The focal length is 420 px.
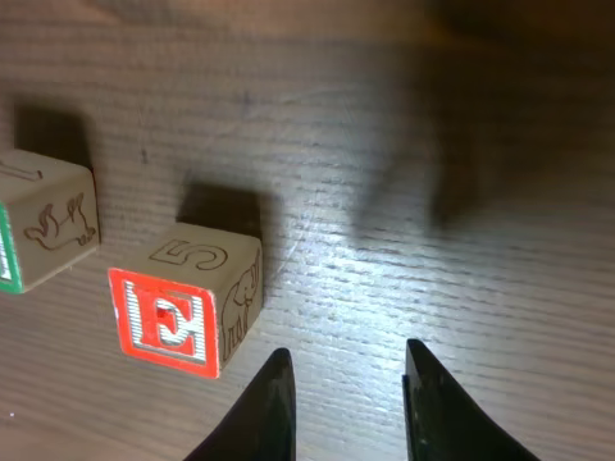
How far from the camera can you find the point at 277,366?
82 millimetres

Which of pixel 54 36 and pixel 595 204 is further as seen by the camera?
pixel 54 36

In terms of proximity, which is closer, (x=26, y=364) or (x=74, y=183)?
(x=74, y=183)

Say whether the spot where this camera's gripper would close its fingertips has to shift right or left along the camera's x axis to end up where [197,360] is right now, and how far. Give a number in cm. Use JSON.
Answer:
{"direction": "left", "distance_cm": 3.6}

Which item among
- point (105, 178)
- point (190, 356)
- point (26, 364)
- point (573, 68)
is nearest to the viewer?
point (573, 68)

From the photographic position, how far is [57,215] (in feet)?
0.41

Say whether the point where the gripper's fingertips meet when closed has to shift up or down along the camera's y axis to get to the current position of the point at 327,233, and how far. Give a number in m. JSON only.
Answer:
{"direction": "up", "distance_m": 0.033}

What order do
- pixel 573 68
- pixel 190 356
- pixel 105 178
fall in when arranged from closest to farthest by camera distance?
pixel 573 68 < pixel 190 356 < pixel 105 178

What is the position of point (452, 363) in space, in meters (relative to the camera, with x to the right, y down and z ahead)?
(0.045, 0.041, 0.126)

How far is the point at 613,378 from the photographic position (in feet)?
0.37

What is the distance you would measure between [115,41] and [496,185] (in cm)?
10.8

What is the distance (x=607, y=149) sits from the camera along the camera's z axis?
0.297 ft

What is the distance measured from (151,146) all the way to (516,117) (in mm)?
100

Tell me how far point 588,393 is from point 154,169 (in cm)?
14.6

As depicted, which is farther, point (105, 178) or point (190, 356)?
point (105, 178)

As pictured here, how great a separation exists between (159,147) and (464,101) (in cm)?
8.6

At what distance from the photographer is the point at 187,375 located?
16.3 cm

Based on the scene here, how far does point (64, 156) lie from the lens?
13.7 centimetres

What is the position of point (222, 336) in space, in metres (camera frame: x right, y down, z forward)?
(-0.022, 0.028, 0.110)

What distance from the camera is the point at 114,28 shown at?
0.11 meters

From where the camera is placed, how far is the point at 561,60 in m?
0.09

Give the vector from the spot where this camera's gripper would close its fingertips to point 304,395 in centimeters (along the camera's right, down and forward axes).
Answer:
(-0.8, 2.5, 5.5)

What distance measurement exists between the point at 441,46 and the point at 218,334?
0.09 m

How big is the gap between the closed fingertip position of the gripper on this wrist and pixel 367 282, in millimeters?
36

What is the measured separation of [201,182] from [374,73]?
0.194 ft

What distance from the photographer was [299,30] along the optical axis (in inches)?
3.95

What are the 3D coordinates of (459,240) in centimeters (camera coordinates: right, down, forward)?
(4.1, 0.3, 11.0)
